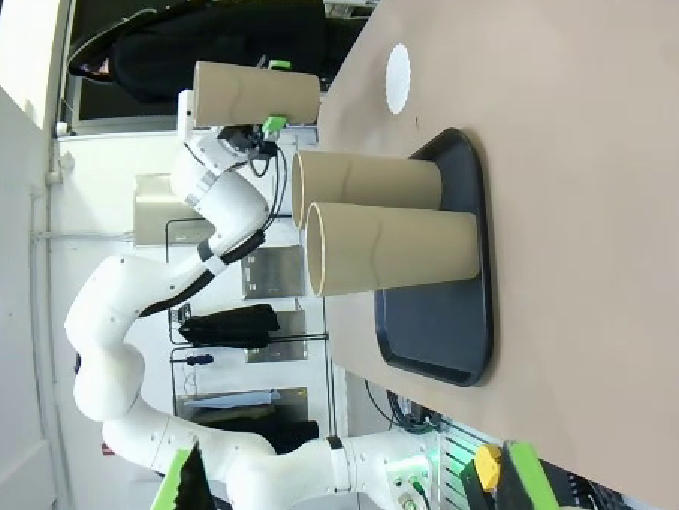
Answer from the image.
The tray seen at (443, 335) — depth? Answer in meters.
~0.60 meters.
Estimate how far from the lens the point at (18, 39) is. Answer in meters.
~3.60 meters.
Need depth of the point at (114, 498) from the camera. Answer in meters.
~3.81 meters.
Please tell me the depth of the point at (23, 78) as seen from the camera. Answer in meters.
~3.59 meters.
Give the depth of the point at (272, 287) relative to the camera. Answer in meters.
~4.32 meters.
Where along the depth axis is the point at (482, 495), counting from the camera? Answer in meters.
~0.76 meters.
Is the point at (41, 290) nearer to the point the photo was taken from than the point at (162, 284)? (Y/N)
N.
